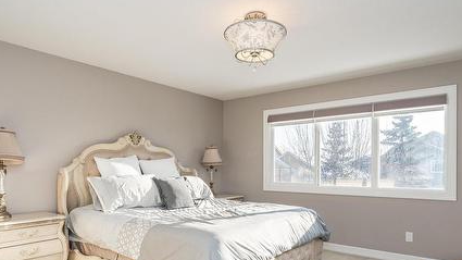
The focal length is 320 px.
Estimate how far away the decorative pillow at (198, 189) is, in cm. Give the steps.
Opposite edges: (183, 176), (214, 197)
Real span: about 45.5 cm
Span in pixels = sqrt((214 - 183)^2 + (197 - 176)^2) = 37 px
Depth = focal length * real span / span in pixels = 320 * 45.5 / 37 = 393.5 cm
